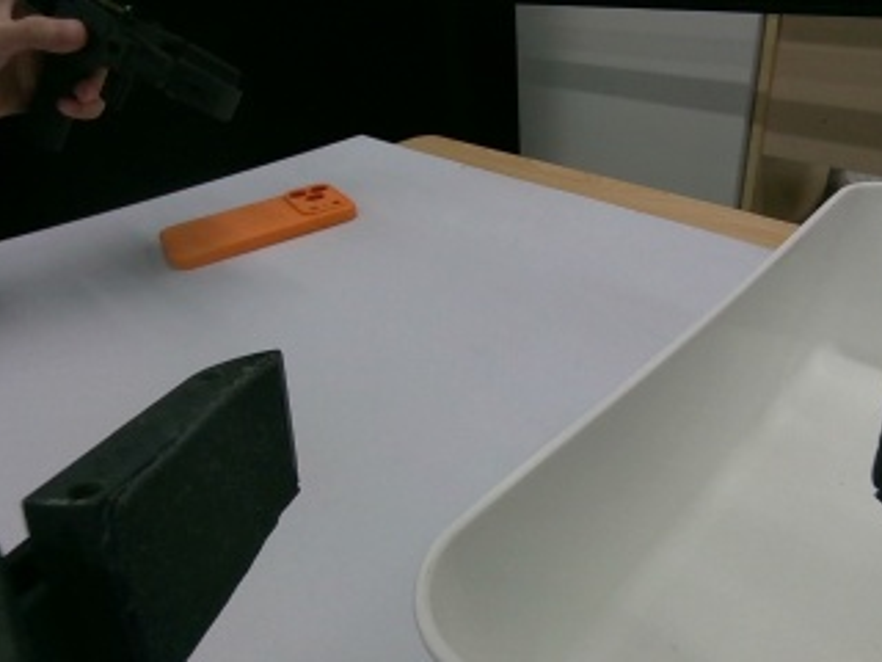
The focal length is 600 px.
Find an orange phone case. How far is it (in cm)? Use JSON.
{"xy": [312, 208], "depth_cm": 51.1}
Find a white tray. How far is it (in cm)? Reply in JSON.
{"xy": [690, 536], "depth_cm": 22.9}
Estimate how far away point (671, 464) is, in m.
0.208
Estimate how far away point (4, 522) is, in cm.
25.7
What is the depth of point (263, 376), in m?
0.081
